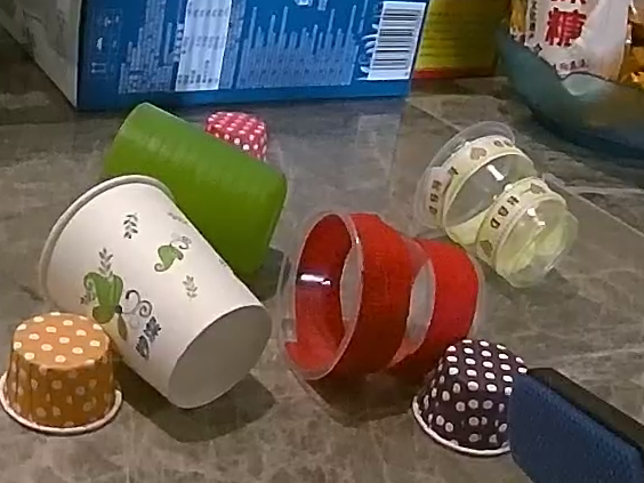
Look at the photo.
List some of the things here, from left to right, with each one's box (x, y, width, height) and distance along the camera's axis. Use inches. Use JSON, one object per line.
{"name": "white paper cup", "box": [39, 175, 233, 234], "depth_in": 13.0}
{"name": "green cup", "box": [104, 104, 184, 172], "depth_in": 15.9}
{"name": "black polka dot cupcake liner", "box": [411, 339, 115, 118], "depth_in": 12.9}

